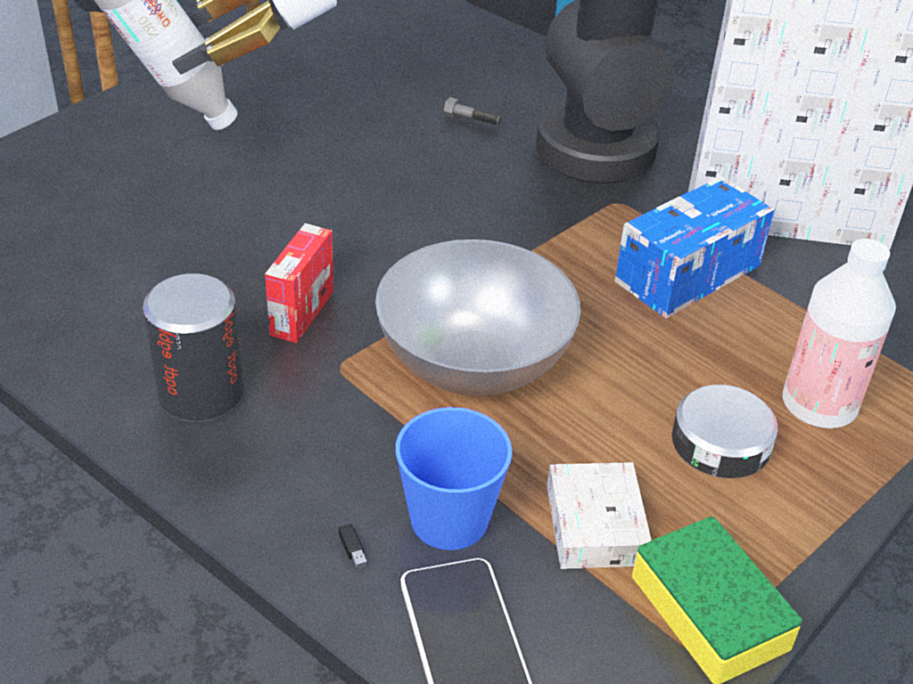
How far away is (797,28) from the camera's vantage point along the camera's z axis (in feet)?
3.806

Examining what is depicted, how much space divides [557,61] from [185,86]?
1.321 feet

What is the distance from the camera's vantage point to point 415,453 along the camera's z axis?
0.992 metres

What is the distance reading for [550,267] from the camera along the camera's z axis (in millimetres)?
1148

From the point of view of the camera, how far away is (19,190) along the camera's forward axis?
51.87 inches

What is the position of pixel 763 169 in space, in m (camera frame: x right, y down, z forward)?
(0.308, -0.173, 1.264)

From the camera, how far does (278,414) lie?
109.1 cm

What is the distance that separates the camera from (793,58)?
3.871 feet

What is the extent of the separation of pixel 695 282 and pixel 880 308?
21.5 cm

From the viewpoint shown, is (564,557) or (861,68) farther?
(861,68)

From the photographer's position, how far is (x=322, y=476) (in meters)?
1.039

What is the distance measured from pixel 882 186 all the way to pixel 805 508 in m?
0.392

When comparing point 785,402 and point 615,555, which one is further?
point 785,402

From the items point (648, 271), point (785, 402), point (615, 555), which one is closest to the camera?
point (615, 555)

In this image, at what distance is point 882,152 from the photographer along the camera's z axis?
123.2cm

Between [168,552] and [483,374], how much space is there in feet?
2.890

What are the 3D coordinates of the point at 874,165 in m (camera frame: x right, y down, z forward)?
(0.412, -0.175, 1.242)

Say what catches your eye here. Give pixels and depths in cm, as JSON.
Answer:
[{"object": "can", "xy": [194, 346], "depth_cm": 101.8}, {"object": "bottle", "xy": [841, 339], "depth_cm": 104.0}]
